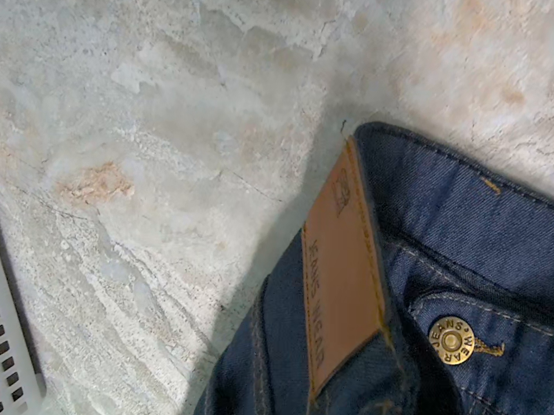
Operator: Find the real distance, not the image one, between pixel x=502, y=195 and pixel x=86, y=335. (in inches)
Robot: around 10.3 inches
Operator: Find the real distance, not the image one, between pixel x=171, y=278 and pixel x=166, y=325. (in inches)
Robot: around 1.2 inches
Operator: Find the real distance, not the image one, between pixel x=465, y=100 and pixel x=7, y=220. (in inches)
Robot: around 10.9 inches
